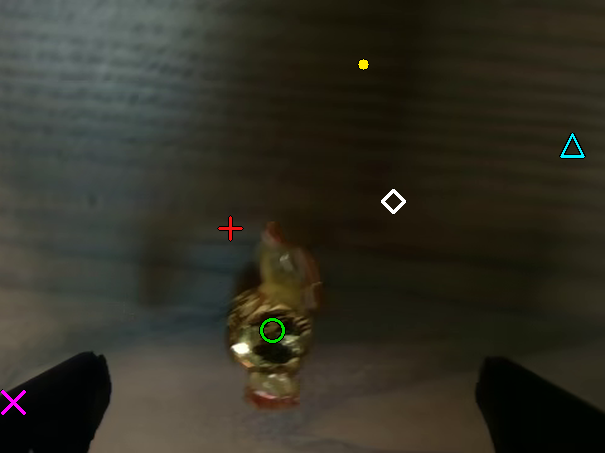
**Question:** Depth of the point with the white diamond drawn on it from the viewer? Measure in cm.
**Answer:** 10.5

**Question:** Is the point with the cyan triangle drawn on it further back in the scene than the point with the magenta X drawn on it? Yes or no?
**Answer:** Yes.

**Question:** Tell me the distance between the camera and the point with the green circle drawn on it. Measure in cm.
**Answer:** 10.1

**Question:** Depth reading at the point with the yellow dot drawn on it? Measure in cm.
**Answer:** 9.2

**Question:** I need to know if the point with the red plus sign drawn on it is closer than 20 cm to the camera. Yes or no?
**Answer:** Yes.

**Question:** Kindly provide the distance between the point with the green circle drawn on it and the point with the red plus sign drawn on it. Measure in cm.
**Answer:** 2.8

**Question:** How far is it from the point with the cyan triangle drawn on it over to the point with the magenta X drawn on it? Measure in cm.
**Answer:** 13.1

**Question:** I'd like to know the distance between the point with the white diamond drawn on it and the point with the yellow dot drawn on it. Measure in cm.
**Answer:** 3.4

